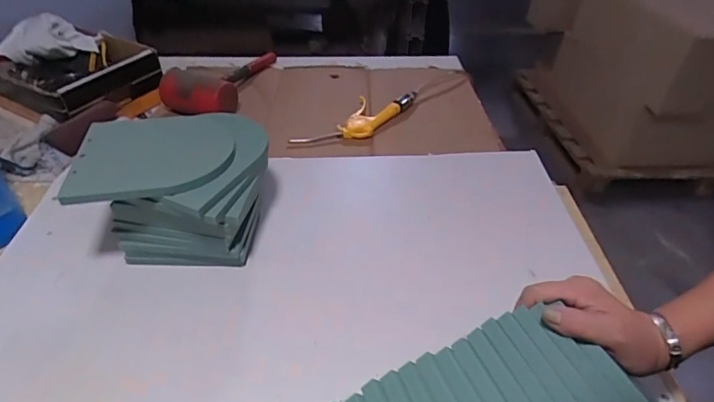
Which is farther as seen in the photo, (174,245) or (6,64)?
(6,64)

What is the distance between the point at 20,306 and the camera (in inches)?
20.01

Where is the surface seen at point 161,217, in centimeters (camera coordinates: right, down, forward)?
(-22.4, 1.9, 52.3)

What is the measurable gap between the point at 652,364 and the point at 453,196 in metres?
0.41

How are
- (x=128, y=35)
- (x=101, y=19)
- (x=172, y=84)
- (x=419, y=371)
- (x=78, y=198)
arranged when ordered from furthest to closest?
(x=128, y=35), (x=101, y=19), (x=172, y=84), (x=78, y=198), (x=419, y=371)

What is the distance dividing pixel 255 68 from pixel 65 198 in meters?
0.76

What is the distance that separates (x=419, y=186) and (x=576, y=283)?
37.0 cm

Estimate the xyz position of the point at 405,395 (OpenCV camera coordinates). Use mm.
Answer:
(35, 140, 329)

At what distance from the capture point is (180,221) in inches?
20.34

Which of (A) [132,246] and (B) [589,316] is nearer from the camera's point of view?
(B) [589,316]

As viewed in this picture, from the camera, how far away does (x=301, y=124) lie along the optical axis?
4.731 feet

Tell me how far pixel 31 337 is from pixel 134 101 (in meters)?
0.55

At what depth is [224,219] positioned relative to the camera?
1.665 feet

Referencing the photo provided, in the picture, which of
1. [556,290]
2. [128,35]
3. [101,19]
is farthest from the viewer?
[128,35]

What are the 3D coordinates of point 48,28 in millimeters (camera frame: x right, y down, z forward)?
(-591, -331, 876)

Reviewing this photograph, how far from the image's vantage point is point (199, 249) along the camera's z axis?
557 millimetres

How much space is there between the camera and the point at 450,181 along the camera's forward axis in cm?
74.1

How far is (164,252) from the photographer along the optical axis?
0.57 m

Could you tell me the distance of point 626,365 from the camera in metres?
0.36

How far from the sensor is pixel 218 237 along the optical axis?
529mm

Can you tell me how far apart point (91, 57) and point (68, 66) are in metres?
0.05

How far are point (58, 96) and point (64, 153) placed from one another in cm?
9.6

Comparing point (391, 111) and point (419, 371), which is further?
point (391, 111)
